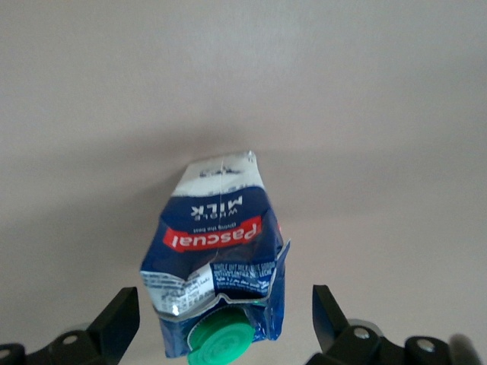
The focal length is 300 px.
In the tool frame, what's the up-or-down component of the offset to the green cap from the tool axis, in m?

down by 0.007 m

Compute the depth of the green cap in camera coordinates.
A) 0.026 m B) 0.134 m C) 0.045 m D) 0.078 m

B)

